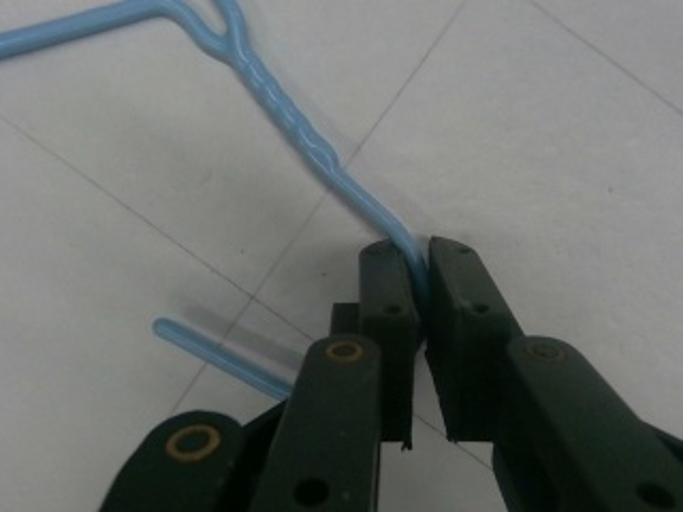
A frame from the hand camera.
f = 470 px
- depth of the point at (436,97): 105 mm.
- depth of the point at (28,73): 114 mm.
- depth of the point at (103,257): 117 mm.
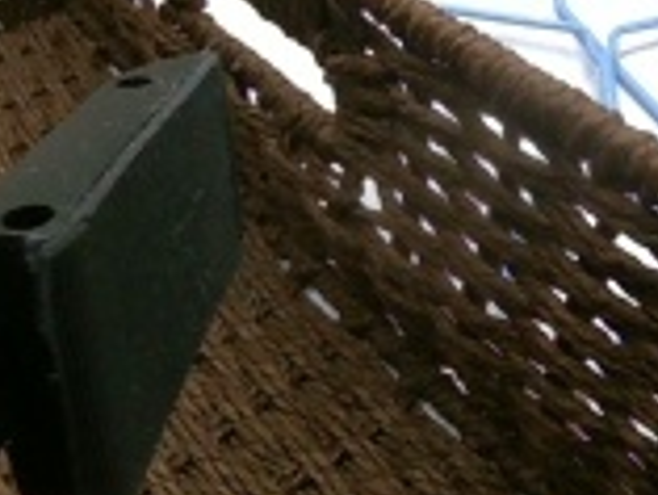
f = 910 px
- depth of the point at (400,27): 185 mm.
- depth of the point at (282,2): 223 mm.
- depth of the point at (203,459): 246 mm.
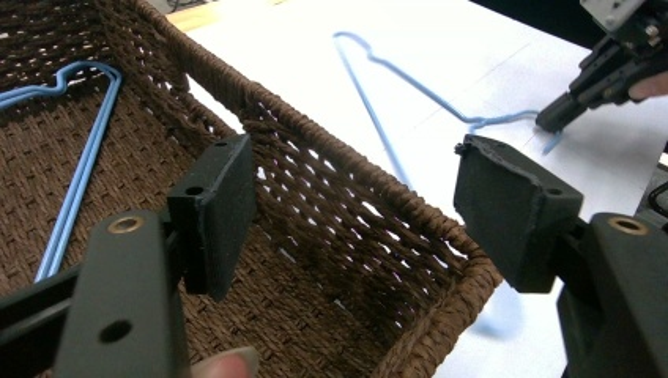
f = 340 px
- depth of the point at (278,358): 199 mm.
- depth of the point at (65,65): 311 mm.
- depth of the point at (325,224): 188 mm.
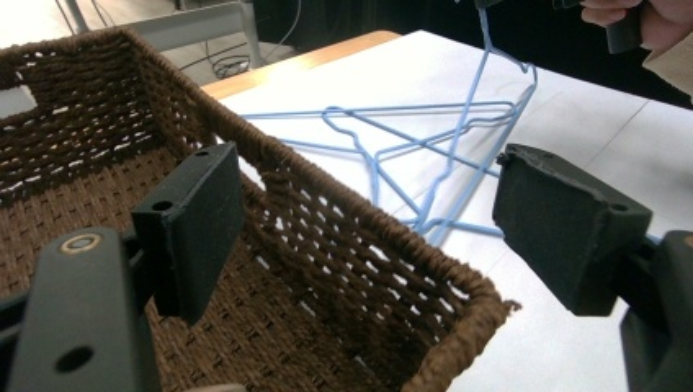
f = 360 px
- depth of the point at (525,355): 225 mm.
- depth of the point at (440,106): 466 mm.
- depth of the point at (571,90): 508 mm.
